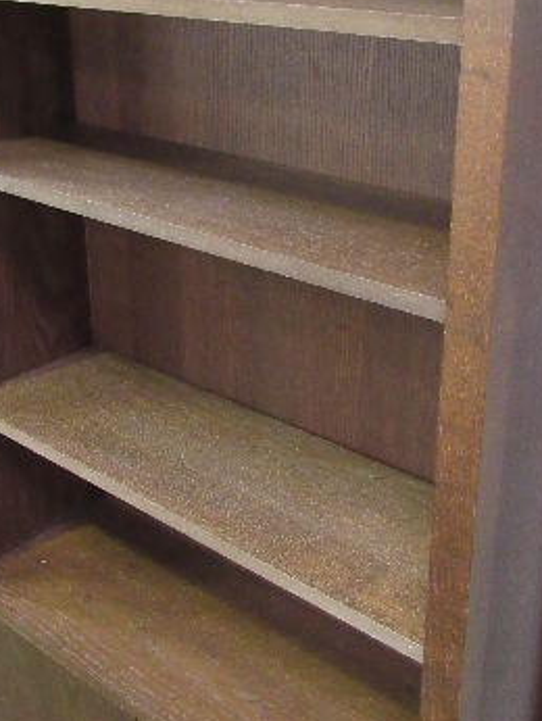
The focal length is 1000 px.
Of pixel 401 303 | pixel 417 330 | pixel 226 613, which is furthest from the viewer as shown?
pixel 226 613

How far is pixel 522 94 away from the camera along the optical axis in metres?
0.79

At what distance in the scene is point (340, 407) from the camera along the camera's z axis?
4.62 feet

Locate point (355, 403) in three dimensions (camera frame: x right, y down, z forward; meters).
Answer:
(0.12, 0.06, 1.39)

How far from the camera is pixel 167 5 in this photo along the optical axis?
96cm

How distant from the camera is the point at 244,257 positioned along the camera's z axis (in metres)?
1.02

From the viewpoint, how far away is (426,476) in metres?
1.35

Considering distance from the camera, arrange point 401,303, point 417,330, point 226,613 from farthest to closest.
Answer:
point 226,613 → point 417,330 → point 401,303

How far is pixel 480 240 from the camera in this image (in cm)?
82

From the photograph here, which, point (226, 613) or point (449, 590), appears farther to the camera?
point (226, 613)

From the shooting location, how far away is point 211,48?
1353mm

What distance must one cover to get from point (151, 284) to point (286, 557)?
0.58m

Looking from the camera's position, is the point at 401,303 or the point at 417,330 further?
the point at 417,330

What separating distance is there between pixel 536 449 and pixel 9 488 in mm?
945

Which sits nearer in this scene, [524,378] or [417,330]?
[524,378]

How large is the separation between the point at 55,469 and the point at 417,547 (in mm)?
758

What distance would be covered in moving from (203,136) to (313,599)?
67 cm

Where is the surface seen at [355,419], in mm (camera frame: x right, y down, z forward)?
(116, 81, 1398)

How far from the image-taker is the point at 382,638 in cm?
105

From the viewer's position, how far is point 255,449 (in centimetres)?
141

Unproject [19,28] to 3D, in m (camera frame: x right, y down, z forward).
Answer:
(-0.38, -0.50, 1.46)

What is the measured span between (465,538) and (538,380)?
7.1 inches

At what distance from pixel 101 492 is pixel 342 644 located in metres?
0.55
